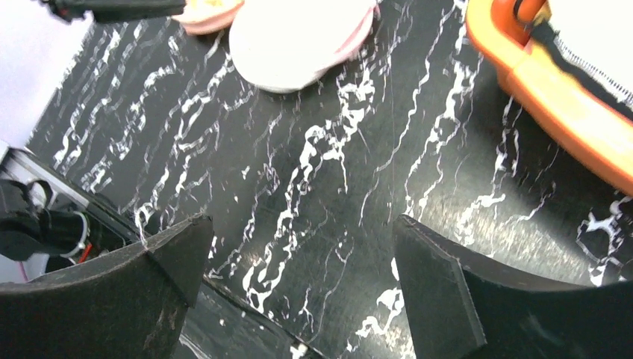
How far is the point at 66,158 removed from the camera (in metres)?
0.555

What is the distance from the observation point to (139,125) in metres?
0.504

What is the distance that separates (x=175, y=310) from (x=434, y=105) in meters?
0.311

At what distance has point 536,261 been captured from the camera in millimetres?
270

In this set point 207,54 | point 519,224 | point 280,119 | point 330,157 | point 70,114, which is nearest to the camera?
point 519,224

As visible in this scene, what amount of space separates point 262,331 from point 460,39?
37.9 cm

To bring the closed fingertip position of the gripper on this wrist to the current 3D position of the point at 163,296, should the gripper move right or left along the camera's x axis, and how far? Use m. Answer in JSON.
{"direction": "left", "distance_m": 0.040}

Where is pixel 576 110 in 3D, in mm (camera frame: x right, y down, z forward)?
(155, -43, 191)

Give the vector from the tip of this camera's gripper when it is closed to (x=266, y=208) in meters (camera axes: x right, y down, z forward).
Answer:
(-0.052, 0.012, 0.231)

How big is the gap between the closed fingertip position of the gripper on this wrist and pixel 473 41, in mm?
188

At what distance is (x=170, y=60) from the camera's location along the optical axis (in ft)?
1.696

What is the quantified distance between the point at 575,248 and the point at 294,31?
13.67 inches

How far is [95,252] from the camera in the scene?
0.467 meters

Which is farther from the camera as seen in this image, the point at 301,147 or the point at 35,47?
the point at 35,47

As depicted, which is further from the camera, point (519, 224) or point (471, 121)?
point (471, 121)

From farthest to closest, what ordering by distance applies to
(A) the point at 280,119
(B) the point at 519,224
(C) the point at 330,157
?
(A) the point at 280,119, (C) the point at 330,157, (B) the point at 519,224

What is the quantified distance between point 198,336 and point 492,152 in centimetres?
37.4

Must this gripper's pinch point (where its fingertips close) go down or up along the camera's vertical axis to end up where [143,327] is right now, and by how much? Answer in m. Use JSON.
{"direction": "down", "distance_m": 0.023}

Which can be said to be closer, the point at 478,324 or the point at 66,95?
the point at 478,324

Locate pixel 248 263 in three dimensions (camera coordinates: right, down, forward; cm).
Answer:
(-7.8, 9.2, 37.0)

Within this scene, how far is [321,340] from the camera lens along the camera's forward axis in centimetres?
31.9

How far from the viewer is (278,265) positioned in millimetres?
356

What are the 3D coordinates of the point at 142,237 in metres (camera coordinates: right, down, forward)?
(-0.239, 0.075, 0.442)

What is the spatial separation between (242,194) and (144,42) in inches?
14.47

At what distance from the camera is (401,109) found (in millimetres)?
350

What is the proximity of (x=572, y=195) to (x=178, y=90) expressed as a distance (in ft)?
1.653

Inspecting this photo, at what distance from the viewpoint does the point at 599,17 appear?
23.8 centimetres
